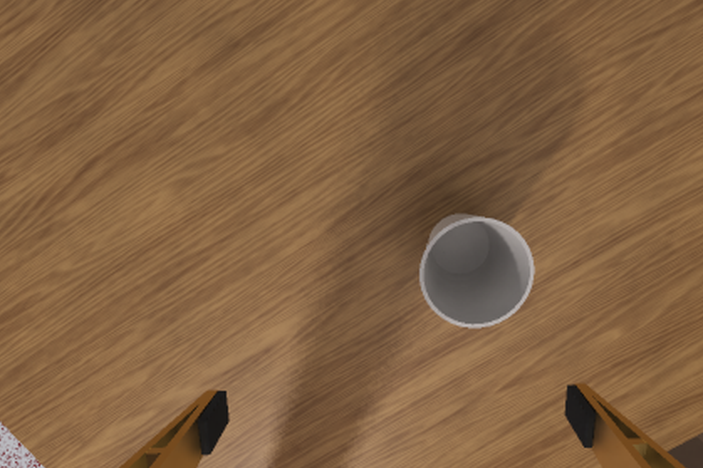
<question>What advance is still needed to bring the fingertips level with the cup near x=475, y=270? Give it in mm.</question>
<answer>That'd be 321 mm.</answer>
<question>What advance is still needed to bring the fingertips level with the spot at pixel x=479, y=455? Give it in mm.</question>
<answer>That'd be 326 mm.</answer>
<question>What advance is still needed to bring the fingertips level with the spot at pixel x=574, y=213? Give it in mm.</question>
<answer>That'd be 328 mm.</answer>
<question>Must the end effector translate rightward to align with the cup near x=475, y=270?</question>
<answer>Yes.</answer>
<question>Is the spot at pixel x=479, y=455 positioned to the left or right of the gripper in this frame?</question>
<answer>My answer: right.</answer>
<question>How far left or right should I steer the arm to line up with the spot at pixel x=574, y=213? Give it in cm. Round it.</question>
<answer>16 cm to the right or so.</answer>
